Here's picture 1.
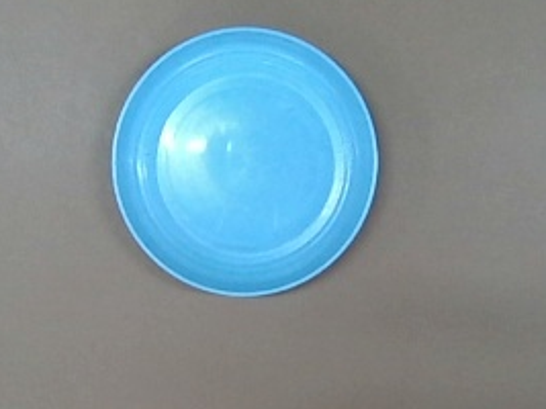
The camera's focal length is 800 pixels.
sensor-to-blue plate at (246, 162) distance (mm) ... 623
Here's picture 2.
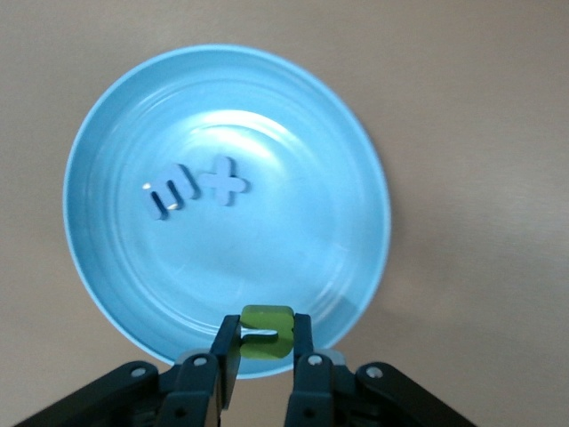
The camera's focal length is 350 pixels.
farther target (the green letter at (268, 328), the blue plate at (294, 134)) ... blue plate
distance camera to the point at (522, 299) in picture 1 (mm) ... 638
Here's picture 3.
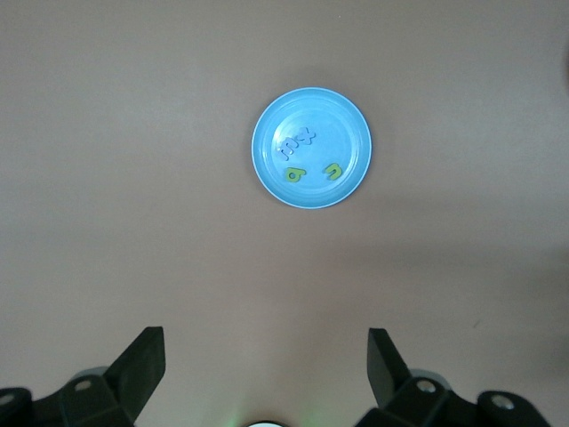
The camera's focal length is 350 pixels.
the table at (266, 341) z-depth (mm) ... 669
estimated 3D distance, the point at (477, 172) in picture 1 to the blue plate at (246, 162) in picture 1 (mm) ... 181
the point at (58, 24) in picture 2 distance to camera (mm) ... 220
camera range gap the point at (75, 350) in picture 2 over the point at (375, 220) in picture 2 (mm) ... 71
